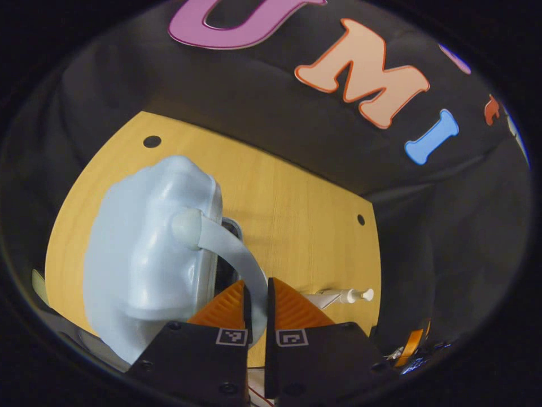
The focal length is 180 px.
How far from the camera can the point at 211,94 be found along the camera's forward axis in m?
0.38

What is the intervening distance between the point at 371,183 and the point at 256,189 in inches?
18.90

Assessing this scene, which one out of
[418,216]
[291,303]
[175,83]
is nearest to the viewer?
[291,303]

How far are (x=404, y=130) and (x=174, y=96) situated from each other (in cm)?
68.7

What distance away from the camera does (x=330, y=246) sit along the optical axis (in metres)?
0.53

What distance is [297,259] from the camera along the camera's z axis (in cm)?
45.3

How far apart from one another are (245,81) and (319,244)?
21.28 inches

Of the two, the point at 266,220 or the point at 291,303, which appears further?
the point at 266,220

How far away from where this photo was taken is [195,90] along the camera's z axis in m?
0.36

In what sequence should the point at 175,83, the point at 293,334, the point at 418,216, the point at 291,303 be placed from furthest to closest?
the point at 418,216, the point at 175,83, the point at 291,303, the point at 293,334

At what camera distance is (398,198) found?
0.68 meters

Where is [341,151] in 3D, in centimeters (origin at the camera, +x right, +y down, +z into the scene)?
(22.8, -19.0, 52.6)

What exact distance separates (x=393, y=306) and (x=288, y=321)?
2.820 feet

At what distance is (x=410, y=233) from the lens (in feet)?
2.21

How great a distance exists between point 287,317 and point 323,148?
0.54 meters

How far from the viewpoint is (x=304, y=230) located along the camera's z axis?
51.1 centimetres

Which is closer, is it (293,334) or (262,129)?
(293,334)

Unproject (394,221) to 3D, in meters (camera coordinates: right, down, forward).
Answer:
(0.603, 0.094, 0.724)

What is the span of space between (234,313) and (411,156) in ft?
2.32

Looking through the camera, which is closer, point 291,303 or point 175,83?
point 291,303

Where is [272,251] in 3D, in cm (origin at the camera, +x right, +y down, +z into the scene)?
(0.6, 13.4, 43.4)

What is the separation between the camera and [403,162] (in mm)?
514

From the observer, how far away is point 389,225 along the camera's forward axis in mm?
754
